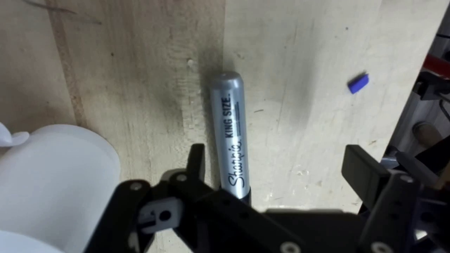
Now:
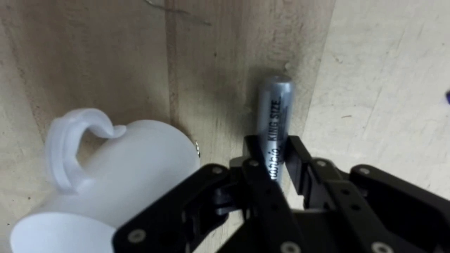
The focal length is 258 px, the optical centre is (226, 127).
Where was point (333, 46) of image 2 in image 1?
[232, 42]
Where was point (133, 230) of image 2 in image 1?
on the gripper
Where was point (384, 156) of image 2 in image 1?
[302, 147]
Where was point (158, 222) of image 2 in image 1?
on the gripper
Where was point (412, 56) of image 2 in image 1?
[310, 49]
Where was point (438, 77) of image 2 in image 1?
[337, 69]
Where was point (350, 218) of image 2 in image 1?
on the gripper
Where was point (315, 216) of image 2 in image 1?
on the gripper
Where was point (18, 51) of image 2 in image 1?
out of view
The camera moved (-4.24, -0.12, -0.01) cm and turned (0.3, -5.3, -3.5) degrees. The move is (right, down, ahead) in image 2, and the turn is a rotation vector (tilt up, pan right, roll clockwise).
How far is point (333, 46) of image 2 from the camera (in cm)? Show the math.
Match in image 1: (232, 42)
Lens distortion: small
Corrected for the turn = (232, 42) rotated by (-0.3, 5.3, 3.5) degrees = (261, 44)
Disparity in x = 261 − 333 = -72 px
Pixels from centre = 261 − 226 = 35 px
Depth = (focal length × move right − pixels from centre × move ahead) ÷ disparity = (258 × (-4.24) − 35 × (-0.01)) ÷ (-72) = (-1093.92 − (-0.35)) ÷ (-72) = -1093.57 ÷ (-72) = 15.2 cm
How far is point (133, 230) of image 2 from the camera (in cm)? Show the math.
Match in image 1: it moves with the camera, so can't triangulate
Depth by eye ≈ 8.3 cm
